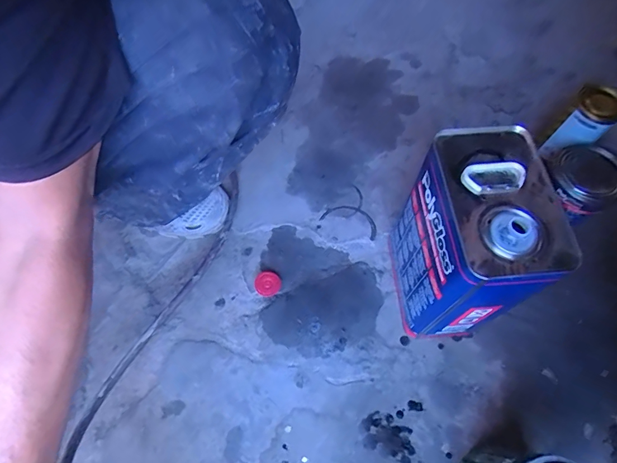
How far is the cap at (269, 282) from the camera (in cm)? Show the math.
Edges: (253, 283), (281, 283)
Real size ≈ 4.2 cm
Size in the image = 281 − 253 = 28 px
Focal length ≈ 390 px
Depth = focal length × real size ÷ size in the image = 390 × 4.2 ÷ 28 = 58.5 cm
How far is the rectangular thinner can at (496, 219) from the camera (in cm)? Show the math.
Edges: (468, 128), (468, 336)
Real size ≈ 25.6 cm
Size in the image = 336 − 128 = 208 px
Depth = focal length × real size ÷ size in the image = 390 × 25.6 ÷ 208 = 48.0 cm
